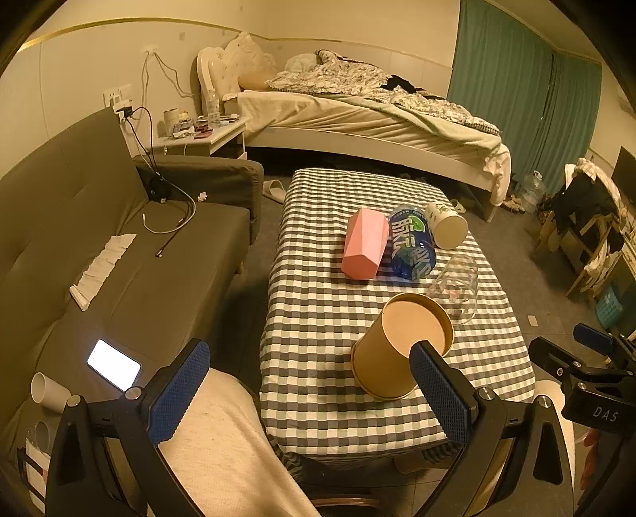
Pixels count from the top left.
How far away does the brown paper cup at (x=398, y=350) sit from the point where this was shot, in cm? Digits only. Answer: 17.7
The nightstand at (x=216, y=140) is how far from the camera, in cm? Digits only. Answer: 91.4
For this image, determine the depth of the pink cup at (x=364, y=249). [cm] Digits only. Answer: 30.9
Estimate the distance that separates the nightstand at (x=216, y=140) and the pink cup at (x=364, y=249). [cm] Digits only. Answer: 94.7
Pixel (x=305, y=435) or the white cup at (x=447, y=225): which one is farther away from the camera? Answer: white cup at (x=447, y=225)
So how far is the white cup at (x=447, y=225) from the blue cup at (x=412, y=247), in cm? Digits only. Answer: 13.5
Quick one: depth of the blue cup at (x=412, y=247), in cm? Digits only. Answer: 30.4
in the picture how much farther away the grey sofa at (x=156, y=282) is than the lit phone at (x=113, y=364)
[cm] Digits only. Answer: 17.7
